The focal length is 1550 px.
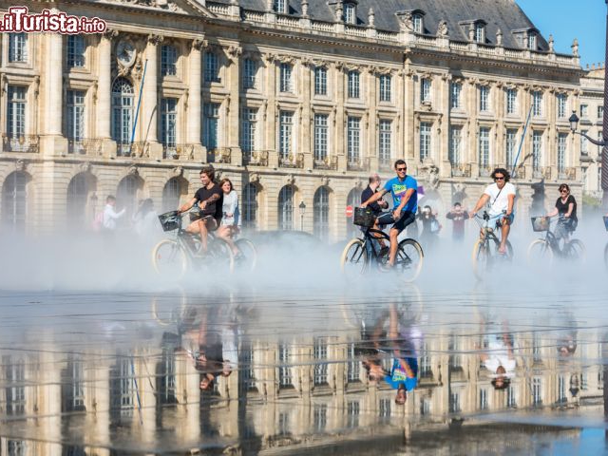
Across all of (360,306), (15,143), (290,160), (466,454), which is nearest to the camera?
(466,454)

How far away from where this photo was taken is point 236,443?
6934 mm

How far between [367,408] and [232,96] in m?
64.3

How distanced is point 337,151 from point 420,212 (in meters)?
39.5

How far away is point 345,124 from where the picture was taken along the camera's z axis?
78247 millimetres

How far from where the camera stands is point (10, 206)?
64.1 meters

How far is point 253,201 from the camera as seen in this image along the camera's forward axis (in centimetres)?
7413

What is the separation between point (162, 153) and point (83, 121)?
14.2 feet

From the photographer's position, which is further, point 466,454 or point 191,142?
point 191,142

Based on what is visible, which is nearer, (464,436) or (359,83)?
(464,436)

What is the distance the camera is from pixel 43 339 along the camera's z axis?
12034mm

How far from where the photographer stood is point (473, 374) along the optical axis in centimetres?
965

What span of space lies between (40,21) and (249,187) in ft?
48.2

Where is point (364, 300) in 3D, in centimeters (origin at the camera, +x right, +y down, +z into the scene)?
(72, 87, 1845)

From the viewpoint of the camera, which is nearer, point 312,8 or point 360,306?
point 360,306

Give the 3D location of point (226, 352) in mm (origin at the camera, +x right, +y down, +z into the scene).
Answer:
(-550, 887, 11001)

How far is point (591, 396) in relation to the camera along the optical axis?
8607mm

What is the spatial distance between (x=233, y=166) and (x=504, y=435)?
64.8 metres

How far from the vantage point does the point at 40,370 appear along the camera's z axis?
9.77 metres

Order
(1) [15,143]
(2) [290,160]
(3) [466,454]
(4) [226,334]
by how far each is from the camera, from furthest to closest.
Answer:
(2) [290,160] → (1) [15,143] → (4) [226,334] → (3) [466,454]

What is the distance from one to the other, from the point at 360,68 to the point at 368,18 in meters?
2.88

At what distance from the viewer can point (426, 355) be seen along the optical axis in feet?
35.6

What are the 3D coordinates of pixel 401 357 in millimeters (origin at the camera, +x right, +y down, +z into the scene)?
(672, 894, 10687)
